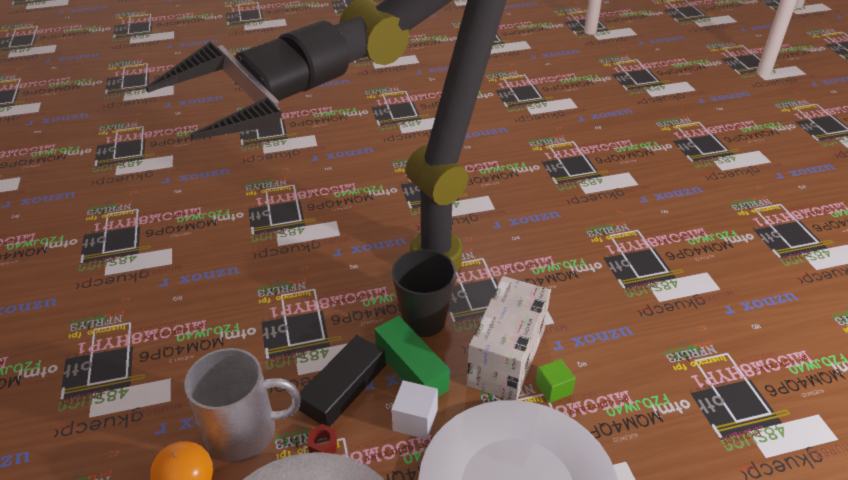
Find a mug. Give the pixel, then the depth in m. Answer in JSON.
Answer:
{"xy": [243, 418], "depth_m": 0.783}

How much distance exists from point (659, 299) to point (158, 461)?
681 millimetres

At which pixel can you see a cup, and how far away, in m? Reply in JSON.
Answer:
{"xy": [424, 279], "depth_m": 0.981}

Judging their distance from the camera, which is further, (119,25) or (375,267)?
(119,25)

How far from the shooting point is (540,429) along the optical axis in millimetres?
848

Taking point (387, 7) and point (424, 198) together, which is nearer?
point (387, 7)

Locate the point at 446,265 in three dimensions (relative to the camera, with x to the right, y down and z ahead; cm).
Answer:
(3.0, 3.4, 94.9)

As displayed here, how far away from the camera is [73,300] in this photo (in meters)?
1.022

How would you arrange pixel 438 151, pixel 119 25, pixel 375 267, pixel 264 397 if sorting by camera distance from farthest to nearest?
1. pixel 119 25
2. pixel 375 267
3. pixel 438 151
4. pixel 264 397

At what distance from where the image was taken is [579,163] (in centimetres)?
126.0

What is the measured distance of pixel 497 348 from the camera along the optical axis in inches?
33.41

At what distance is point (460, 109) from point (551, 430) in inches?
15.88

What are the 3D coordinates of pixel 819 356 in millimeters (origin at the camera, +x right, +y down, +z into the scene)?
(516, 152, 939)

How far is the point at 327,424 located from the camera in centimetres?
85.4

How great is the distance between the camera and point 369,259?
1.081 m

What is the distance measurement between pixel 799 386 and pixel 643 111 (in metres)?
0.649

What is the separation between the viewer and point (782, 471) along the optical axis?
816mm

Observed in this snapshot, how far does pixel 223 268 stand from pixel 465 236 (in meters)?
0.369

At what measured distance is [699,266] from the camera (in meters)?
1.066
